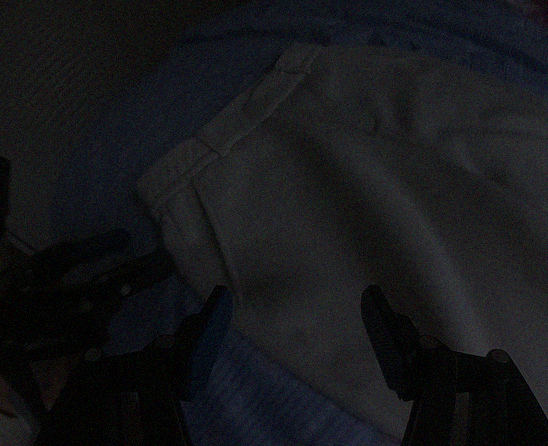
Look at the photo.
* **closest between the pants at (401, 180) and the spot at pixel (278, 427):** The spot at pixel (278, 427)
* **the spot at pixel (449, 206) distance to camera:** 0.151 meters
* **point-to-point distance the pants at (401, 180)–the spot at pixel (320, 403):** 0.164 meters
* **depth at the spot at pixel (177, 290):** 0.202 meters
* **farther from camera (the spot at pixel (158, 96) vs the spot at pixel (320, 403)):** The spot at pixel (158, 96)
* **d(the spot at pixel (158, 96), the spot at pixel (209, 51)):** 0.165 meters
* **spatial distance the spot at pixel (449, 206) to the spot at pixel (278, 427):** 0.190 meters
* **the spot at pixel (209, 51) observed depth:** 0.482 meters
